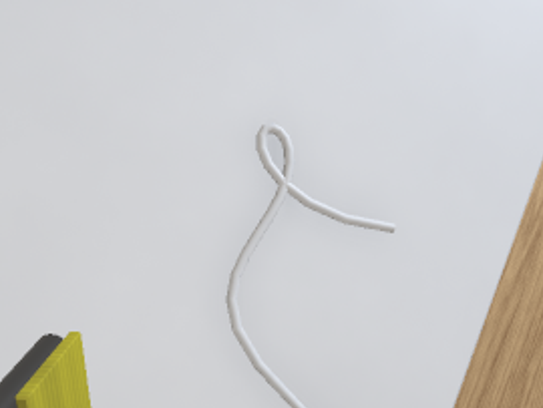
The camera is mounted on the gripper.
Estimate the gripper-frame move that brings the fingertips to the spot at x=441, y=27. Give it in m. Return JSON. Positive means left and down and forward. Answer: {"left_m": -0.056, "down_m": -0.064, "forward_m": 0.254}
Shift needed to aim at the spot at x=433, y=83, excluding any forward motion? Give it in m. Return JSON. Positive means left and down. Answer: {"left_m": -0.052, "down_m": -0.036}
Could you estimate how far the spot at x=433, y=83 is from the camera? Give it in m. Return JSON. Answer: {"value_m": 0.342}
